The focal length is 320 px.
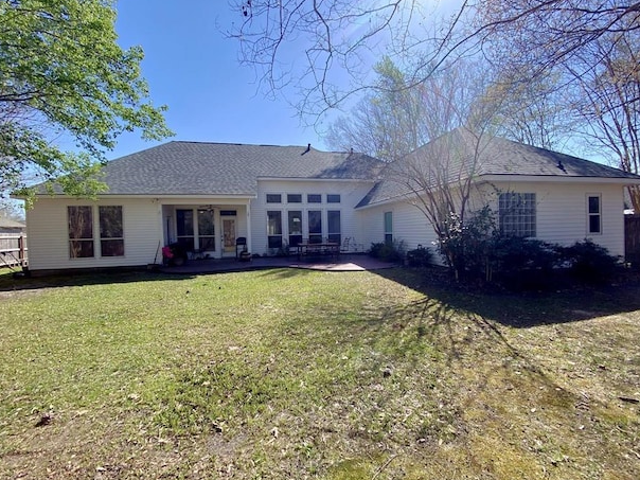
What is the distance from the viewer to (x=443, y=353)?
4.31 m

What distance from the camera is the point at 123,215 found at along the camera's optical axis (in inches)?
514

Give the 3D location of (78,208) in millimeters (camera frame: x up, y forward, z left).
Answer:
(1264, 12649, 9595)

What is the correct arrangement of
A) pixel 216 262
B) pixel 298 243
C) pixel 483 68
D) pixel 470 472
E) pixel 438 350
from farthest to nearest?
pixel 298 243, pixel 216 262, pixel 483 68, pixel 438 350, pixel 470 472

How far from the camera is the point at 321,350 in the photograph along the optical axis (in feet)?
14.4

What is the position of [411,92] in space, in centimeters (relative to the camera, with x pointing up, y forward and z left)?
(389, 853, -241)

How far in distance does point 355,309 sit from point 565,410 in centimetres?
374

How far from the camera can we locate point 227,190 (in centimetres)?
1413

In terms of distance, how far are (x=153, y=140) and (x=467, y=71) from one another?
31.1 ft

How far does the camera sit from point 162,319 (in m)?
5.89

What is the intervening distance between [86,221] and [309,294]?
1053cm

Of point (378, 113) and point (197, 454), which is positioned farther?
point (378, 113)

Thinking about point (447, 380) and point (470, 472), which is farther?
point (447, 380)

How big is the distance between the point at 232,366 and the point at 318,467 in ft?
6.30

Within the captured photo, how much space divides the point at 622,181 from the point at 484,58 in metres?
9.10

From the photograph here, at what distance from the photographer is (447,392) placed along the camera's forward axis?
332 centimetres

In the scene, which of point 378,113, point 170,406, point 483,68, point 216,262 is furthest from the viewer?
point 216,262

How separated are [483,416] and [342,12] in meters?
4.20

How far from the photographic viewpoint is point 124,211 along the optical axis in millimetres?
13052

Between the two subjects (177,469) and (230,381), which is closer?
(177,469)

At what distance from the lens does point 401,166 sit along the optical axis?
31.5ft

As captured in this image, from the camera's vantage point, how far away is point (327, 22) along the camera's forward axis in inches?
133

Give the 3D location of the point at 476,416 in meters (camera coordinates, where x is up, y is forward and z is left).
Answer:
(-1.57, 2.89, -1.38)
